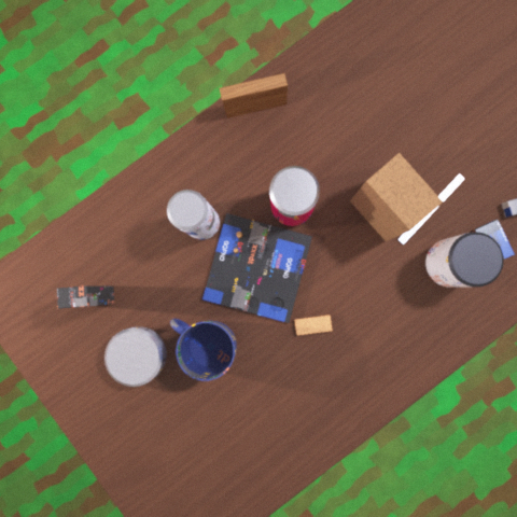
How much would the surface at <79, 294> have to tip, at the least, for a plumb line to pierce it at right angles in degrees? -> 0
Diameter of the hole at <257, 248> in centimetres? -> 3.0
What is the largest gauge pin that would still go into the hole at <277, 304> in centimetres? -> 2.2
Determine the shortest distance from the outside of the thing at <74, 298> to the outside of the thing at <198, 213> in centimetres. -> 14.1
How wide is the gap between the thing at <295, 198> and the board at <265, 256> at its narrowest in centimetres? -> 0.7
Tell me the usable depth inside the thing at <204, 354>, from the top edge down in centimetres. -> 7.4
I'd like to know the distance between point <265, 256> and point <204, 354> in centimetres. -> 17.6
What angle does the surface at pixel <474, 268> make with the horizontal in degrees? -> 0
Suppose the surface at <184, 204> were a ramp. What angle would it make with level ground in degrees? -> 0
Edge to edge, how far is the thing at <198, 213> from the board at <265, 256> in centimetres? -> 0.6
